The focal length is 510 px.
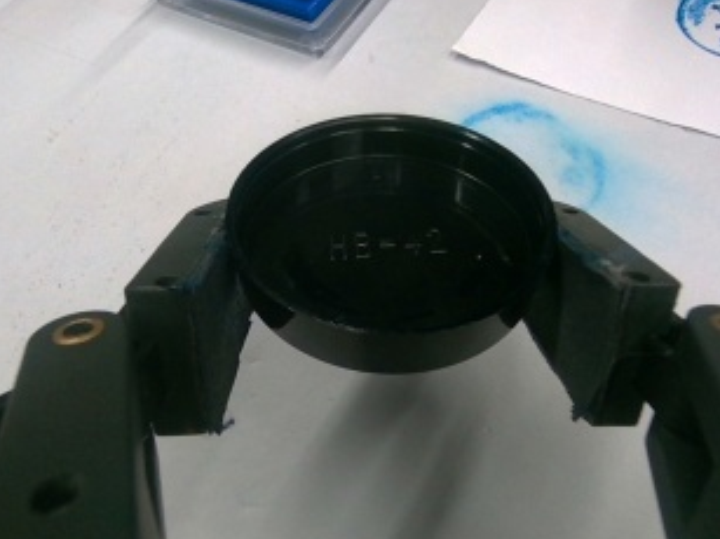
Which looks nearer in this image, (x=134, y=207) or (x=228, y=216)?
(x=228, y=216)

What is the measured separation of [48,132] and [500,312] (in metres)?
0.190

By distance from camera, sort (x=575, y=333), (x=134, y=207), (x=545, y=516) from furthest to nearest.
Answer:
(x=134, y=207) > (x=545, y=516) > (x=575, y=333)

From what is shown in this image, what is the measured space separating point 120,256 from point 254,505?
0.285 feet

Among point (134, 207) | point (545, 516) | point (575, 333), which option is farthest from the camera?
point (134, 207)

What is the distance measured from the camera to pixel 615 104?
158mm

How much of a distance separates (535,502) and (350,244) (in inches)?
2.88

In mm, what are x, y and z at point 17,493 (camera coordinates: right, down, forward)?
(-29, 19, 42)

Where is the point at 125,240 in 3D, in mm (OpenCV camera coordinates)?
(-75, -9, 161)

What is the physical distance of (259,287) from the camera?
2.88 inches

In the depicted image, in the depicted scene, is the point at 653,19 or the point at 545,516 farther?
the point at 653,19

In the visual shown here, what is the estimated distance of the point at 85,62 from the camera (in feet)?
0.674

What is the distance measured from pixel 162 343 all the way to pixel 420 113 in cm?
12.6

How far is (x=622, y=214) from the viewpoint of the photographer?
0.463 ft

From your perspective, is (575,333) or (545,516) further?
(545,516)

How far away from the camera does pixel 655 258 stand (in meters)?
0.134

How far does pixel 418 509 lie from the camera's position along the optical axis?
11.5cm

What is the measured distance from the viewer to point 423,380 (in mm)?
128

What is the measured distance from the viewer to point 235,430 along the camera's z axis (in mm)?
129

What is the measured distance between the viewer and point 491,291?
0.084 m

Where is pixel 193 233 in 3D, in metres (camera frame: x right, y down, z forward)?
(-0.026, -0.006, 0.080)

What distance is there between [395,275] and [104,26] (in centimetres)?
20.2

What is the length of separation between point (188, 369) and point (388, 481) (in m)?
0.069
